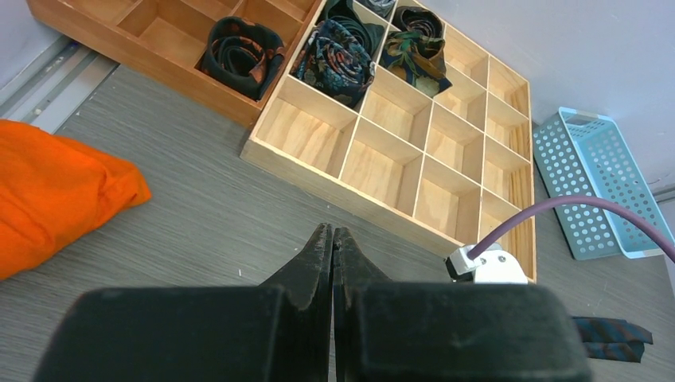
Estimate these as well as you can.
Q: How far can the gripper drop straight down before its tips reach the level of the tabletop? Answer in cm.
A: About 24.6 cm.
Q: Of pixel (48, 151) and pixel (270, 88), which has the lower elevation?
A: Pixel (48, 151).
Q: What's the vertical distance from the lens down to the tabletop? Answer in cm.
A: About 37.8 cm.
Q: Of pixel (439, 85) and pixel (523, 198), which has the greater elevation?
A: Pixel (439, 85).
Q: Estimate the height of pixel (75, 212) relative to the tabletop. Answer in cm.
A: About 4.4 cm.
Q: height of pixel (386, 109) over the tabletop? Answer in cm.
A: About 0.0 cm.
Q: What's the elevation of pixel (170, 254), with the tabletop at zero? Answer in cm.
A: About 0.0 cm.
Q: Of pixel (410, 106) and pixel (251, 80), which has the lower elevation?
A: Pixel (410, 106).
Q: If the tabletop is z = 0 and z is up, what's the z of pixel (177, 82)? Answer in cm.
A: About 2.0 cm.
